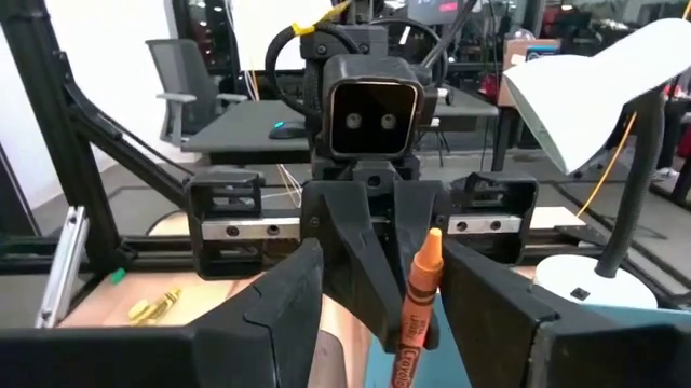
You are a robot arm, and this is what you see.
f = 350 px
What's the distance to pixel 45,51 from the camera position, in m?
I'd estimate 0.386 meters.
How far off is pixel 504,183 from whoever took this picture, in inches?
The depth is 7.6 inches.
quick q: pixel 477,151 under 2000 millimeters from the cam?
no
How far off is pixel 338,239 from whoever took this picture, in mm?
Approximately 148 millimeters.
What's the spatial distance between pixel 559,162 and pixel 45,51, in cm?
roughly 57.7 centimeters
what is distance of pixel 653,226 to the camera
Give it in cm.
228.7 centimeters or so.
